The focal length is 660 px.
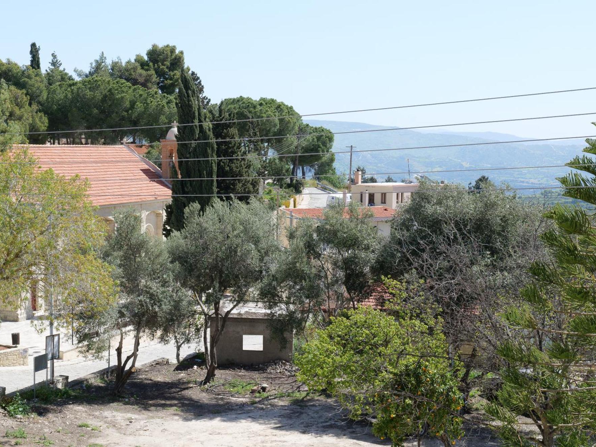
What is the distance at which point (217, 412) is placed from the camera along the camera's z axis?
1974 centimetres

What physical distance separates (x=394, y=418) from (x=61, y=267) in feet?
28.8

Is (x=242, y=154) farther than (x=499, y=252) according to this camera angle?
Yes

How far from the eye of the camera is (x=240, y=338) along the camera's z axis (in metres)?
26.3

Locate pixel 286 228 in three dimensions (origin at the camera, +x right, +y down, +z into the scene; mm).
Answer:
(-410, 174, 24579)

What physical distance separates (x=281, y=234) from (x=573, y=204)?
1648 cm

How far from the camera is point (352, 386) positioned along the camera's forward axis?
13.7 m

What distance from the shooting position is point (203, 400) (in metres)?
21.4

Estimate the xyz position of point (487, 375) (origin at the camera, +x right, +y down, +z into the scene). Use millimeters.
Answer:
(4588, 3664, 16008)

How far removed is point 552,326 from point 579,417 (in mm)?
4611

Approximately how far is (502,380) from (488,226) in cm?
1054

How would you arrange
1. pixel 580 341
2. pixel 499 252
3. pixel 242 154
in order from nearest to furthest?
pixel 580 341 → pixel 499 252 → pixel 242 154

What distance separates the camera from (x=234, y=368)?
1019 inches

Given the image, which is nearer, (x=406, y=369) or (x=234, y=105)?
(x=406, y=369)

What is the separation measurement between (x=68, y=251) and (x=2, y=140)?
24.2ft

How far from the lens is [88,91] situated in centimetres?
5022

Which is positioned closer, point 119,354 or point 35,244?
point 35,244

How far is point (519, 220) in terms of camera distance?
2121 centimetres

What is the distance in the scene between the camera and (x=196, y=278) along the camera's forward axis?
22.4m

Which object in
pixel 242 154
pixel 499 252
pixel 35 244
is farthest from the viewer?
pixel 242 154

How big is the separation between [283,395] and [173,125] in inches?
491

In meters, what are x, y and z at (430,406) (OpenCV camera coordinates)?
(2.41, 3.32, 12.00)

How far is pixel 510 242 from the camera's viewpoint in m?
20.8
